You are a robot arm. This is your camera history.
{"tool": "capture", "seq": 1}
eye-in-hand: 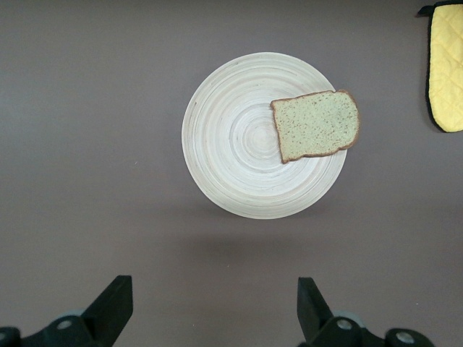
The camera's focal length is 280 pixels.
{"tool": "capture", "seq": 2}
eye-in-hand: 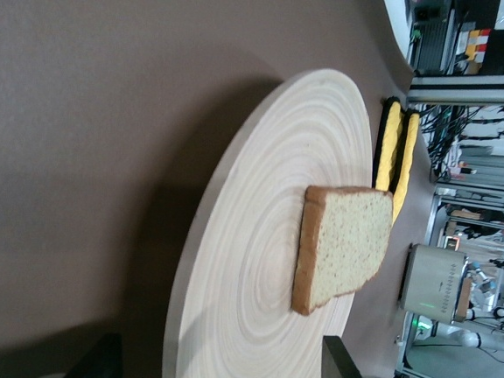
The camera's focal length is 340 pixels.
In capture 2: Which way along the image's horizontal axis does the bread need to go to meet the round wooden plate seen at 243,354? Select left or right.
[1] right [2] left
[2]
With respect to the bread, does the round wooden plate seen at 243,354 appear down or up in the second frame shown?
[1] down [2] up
[1]
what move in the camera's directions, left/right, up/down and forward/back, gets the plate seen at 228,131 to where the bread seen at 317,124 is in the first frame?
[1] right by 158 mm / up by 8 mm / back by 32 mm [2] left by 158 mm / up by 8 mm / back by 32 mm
[1]
